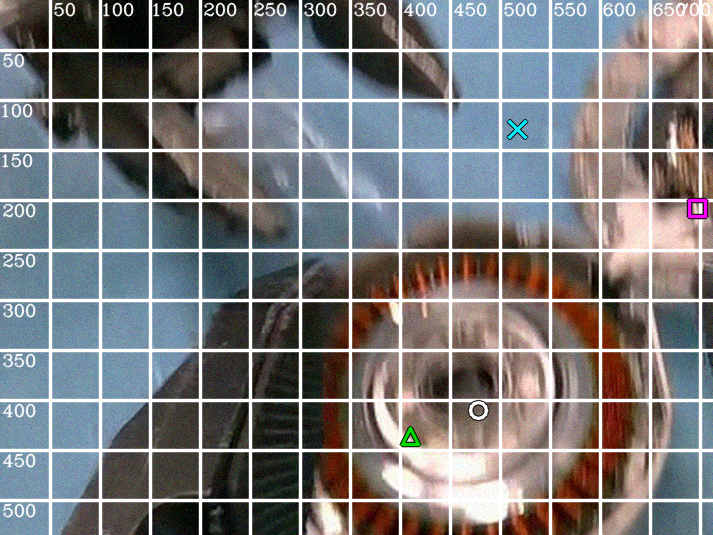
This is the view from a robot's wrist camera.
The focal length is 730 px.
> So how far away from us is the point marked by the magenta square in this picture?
163 mm
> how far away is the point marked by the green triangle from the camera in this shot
165 mm
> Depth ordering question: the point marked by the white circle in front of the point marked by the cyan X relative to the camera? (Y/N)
Y
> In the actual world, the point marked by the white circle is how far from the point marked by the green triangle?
16 mm
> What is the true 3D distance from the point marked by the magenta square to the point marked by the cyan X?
110 mm
